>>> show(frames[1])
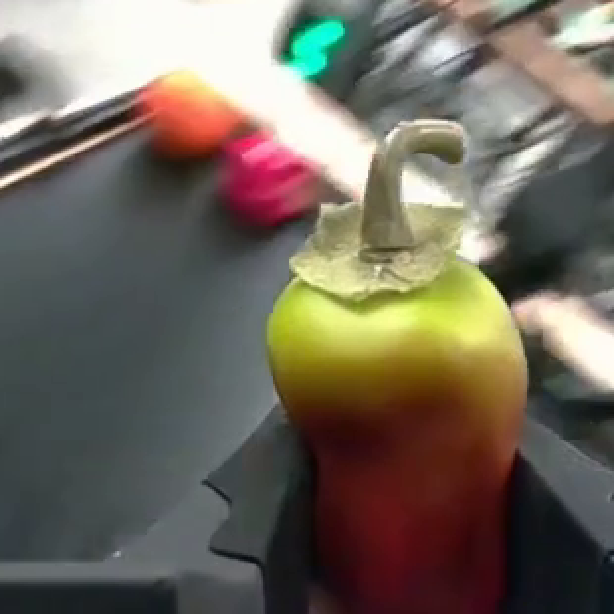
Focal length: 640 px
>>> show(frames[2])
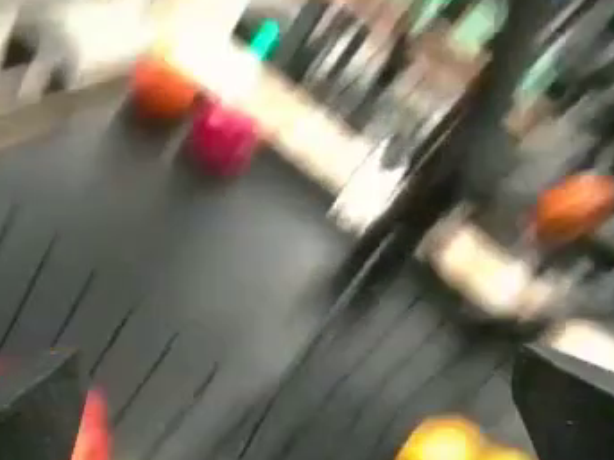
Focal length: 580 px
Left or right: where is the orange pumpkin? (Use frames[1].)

left

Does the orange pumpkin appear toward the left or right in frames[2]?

left

